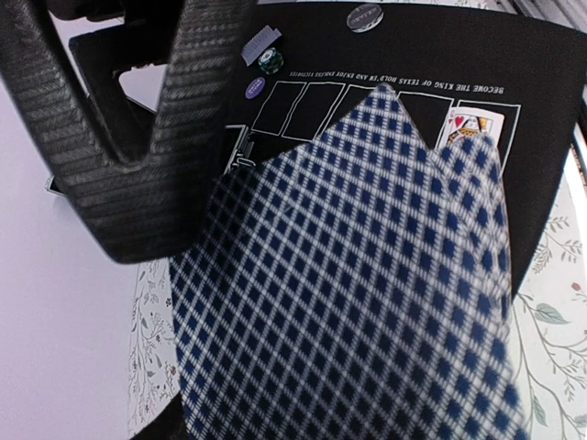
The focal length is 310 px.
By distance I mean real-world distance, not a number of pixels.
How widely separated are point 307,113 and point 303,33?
0.633ft

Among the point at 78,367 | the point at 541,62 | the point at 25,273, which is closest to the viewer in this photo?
the point at 541,62

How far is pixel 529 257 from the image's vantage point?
194 millimetres

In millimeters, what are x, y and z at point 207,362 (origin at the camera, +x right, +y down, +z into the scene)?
(-18, 32, 61)

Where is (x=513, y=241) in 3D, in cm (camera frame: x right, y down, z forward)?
(17.9, 2.1, 20.8)

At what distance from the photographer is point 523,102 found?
224 millimetres

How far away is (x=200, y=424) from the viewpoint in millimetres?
57

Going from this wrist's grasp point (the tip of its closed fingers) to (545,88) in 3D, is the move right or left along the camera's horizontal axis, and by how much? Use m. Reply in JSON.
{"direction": "right", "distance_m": 0.237}

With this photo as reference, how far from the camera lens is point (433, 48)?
314 millimetres

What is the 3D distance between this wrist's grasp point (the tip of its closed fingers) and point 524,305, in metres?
0.216

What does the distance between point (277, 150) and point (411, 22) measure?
26.3cm

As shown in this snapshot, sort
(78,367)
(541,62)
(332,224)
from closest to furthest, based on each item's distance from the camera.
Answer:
(332,224)
(541,62)
(78,367)

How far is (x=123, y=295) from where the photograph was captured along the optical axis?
0.556m

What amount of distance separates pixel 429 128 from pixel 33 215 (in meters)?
0.628

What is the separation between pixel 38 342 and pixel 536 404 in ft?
2.234

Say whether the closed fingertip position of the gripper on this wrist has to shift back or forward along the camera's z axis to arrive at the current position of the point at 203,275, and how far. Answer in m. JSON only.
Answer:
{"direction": "back", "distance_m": 0.027}

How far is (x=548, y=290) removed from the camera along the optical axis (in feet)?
0.618

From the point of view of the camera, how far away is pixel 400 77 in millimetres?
338

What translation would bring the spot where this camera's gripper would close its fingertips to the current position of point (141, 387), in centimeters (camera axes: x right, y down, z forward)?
(-27.9, 26.8, 38.4)

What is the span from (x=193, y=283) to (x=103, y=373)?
610mm

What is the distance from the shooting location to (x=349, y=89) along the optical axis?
1.250ft

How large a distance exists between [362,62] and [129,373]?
68.6 centimetres

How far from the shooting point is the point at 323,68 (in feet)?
1.402

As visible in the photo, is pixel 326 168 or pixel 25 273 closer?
pixel 326 168

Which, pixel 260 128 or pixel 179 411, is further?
pixel 260 128

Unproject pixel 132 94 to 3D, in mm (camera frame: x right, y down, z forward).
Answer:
(-375, -287, 638)
